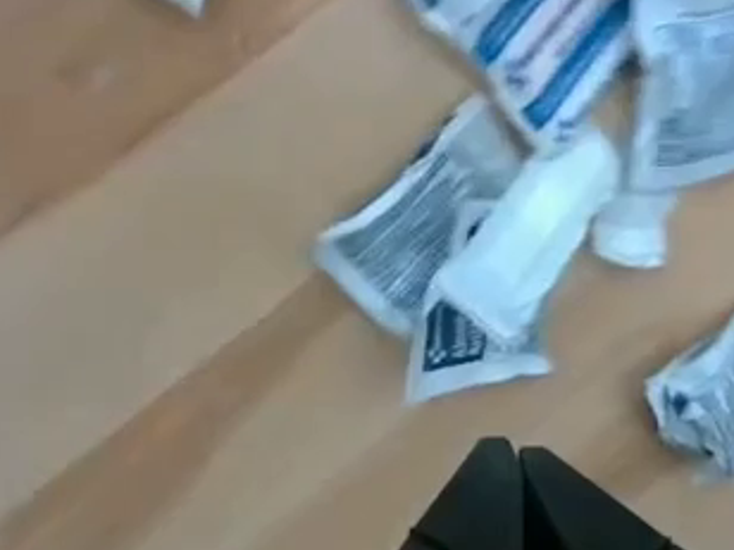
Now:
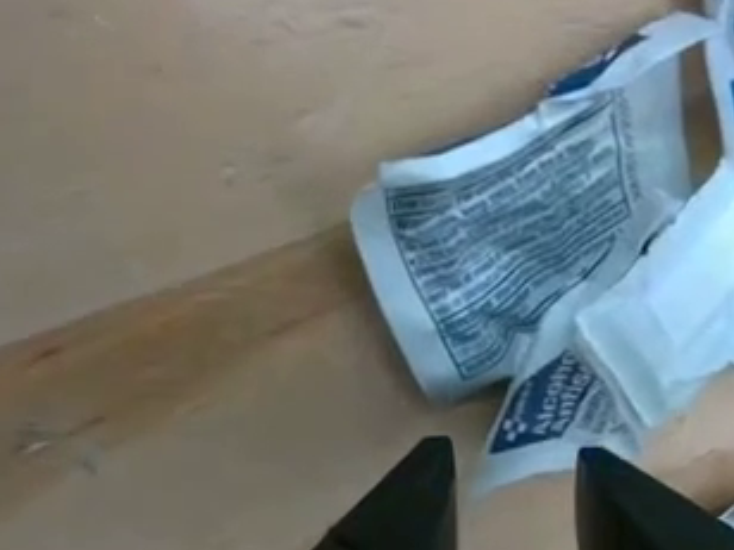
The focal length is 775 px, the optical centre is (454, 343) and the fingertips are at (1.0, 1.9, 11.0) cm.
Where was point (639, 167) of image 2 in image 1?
[487, 178]
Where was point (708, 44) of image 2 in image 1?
[496, 98]
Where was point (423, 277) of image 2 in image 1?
[375, 278]
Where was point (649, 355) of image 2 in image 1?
[495, 294]
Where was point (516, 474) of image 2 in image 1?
[454, 385]
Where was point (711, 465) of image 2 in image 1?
[654, 332]
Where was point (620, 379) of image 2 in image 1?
[479, 313]
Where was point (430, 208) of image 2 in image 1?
[363, 242]
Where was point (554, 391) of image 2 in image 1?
[461, 329]
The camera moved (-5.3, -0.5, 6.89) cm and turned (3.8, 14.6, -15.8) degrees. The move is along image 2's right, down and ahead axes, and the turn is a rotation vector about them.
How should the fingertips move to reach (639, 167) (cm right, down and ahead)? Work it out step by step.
Same point in image 1: (487, 178)
Lens distortion: small
With the camera's turn undone = (487, 178) rotated by (-3.8, -14.6, 15.8) degrees = (328, 217)
Parallax in x = 328 − 639 = -311 px
Pixels from centre = 328 − 454 = -126 px
Depth = (focal length × move right − pixels from centre × move ahead) ÷ parallax = (775 × (-5.3) − (-126) × 6.89) ÷ (-311) = (-4107.5 − (-868.14)) ÷ (-311) = -3239.36 ÷ (-311) = 10.4 cm
Right of the camera = (x − centre x) × depth ÷ focal length = (639 − 454) × 10.4 ÷ 775 = 2.5 cm
Down from the camera = (y − centre y) × depth ÷ focal length = (167 − 343) × 10.4 ÷ 775 = -2.4 cm
Offset = (right, down, depth) − fingertips = (2.5, -2.4, 10.4) − (1.0, 1.9, 11.0) = (1.5, -4.3, -0.6) cm
Between the fingers? no
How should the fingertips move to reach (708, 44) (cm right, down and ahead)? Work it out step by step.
Same point in image 1: (496, 98)
Lens distortion: small
With the camera's turn undone = (496, 98) rotated by (-3.8, -14.6, 15.8) degrees = (358, 145)
Parallax in x = 358 − 708 = -350 px
Pixels from centre = 358 − 454 = -96 px
Depth = (focal length × move right − pixels from centre × move ahead) ÷ parallax = (775 × (-5.3) − (-96) × 6.89) ÷ (-350) = (-4107.5 − (-661.44)) ÷ (-350) = -3446.06 ÷ (-350) = 9.8 cm
Right of the camera = (x − centre x) × depth ÷ focal length = (708 − 454) × 9.8 ÷ 775 = 3.2 cm
Down from the camera = (y − centre y) × depth ÷ focal length = (44 − 343) × 9.8 ÷ 775 = -3.8 cm
Offset = (right, down, depth) − fingertips = (3.2, -3.8, 9.8) − (1.0, 1.9, 11.0) = (2.2, -5.7, -1.2) cm
Between the fingers? no
